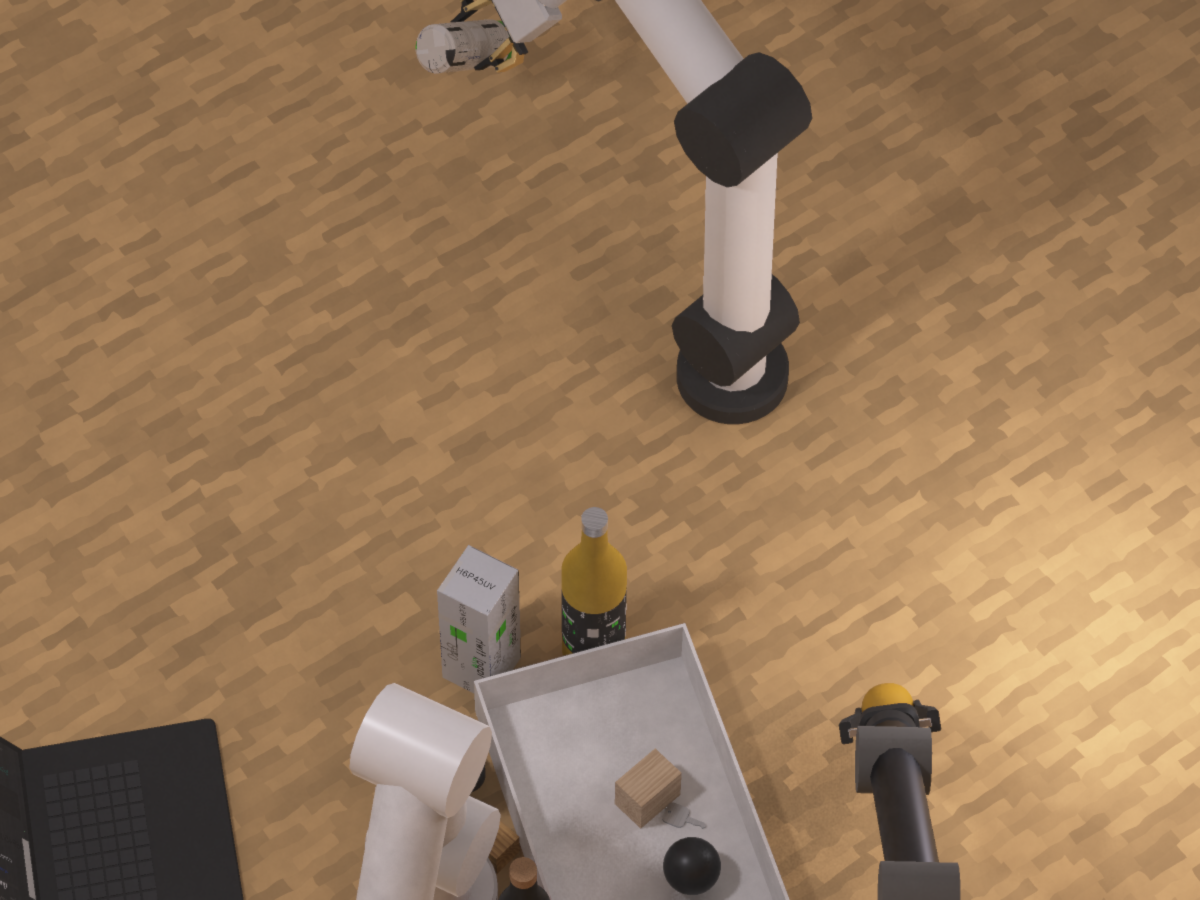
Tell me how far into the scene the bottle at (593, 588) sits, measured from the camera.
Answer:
4.24 m
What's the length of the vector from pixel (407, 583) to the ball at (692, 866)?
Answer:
0.53 m
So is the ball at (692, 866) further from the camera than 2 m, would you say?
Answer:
yes
